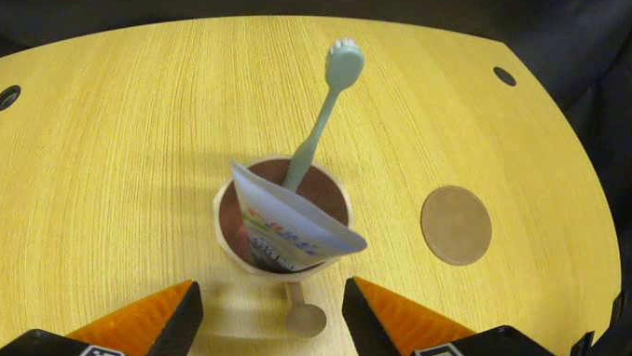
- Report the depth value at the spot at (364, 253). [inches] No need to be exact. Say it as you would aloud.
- Eleven inches
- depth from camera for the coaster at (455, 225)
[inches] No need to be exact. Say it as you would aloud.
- Twelve inches
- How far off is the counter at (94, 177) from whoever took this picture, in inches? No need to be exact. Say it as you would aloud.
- Ten inches
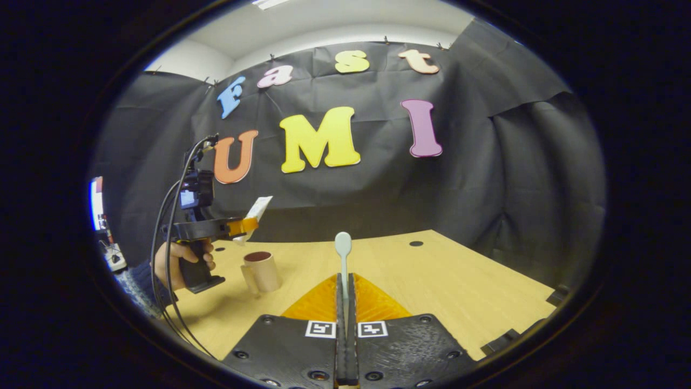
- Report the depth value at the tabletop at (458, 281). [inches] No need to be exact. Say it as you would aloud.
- Eleven inches
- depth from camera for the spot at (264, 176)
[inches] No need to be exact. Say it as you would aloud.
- Twenty-nine inches
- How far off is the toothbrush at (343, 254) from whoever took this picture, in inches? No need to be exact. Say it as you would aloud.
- Six inches
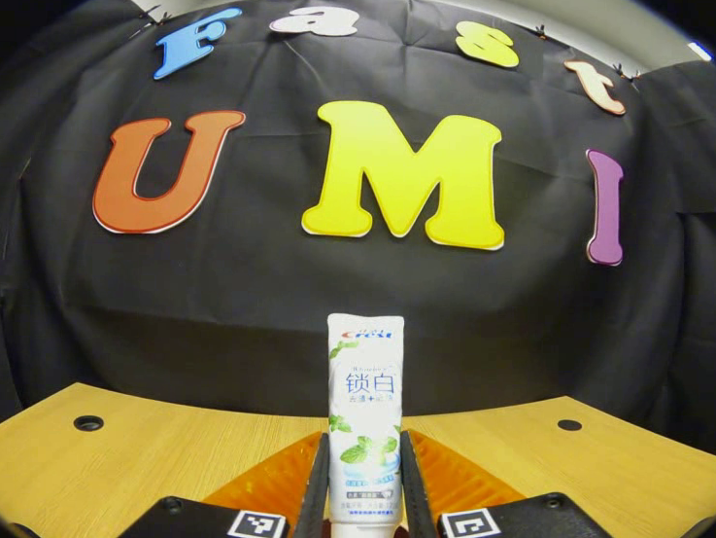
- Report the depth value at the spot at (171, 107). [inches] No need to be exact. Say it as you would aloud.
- Eighteen inches
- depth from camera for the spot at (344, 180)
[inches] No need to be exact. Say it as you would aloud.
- Nineteen inches
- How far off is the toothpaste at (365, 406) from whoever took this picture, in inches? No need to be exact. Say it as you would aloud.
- Five inches
